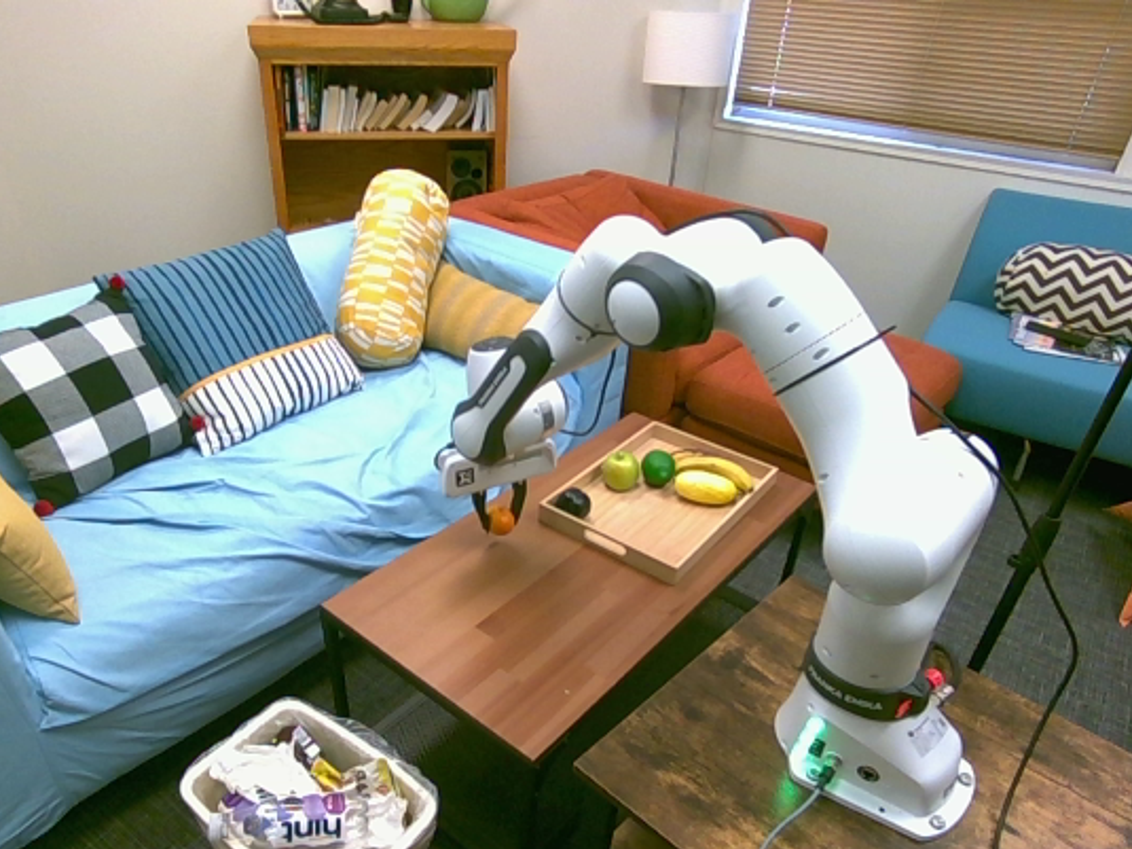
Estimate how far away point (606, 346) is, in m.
1.036
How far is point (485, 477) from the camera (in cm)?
136.9
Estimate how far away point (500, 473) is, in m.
1.374
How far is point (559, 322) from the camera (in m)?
1.026
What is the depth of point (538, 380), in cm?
105.8
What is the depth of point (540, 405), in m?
1.198
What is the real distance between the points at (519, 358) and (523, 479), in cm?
36.3
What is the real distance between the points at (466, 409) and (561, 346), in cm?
19.4
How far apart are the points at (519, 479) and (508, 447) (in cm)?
22.7
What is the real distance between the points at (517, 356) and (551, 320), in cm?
6.4
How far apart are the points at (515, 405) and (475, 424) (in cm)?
8.3
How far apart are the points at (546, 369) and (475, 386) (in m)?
0.234
